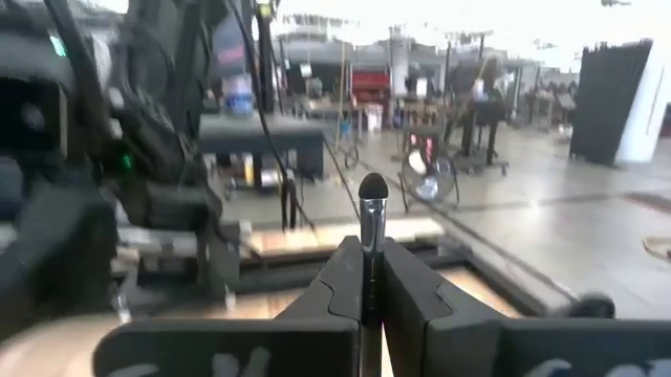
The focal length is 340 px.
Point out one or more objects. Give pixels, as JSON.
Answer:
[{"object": "silver ferrule", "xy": [369, 224]}]

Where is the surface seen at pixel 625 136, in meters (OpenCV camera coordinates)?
(3.796, -0.699, 4.419)

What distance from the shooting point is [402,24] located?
14.127ft

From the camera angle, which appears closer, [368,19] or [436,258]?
[436,258]

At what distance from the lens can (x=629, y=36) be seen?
428.2 centimetres

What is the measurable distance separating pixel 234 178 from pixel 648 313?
3284 mm

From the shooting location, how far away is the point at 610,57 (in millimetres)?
4348

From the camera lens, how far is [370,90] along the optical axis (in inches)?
174.87

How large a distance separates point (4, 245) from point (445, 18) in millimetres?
4983

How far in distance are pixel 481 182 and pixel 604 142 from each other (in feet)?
7.013

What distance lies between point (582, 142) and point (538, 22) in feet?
5.775

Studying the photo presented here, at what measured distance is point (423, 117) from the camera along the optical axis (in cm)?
453.4

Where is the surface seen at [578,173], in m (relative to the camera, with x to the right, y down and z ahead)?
(3.091, -0.212, 4.307)

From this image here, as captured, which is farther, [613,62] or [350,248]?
[613,62]

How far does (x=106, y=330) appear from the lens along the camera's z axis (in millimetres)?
337

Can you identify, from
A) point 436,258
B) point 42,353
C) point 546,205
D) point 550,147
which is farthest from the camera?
point 550,147

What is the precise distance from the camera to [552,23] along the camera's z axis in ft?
14.394

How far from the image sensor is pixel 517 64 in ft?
15.062
